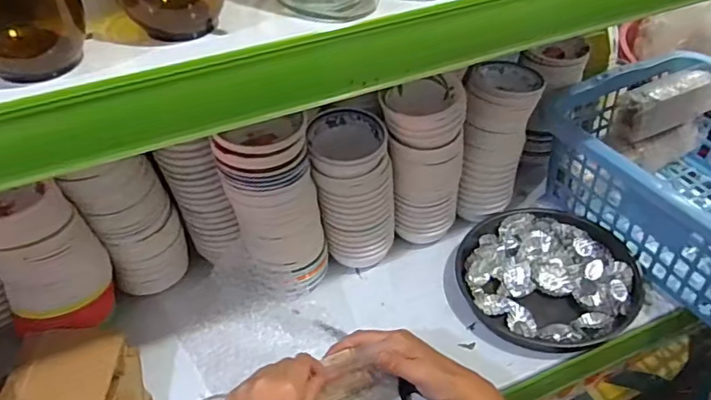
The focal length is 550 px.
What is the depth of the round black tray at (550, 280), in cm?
67.4
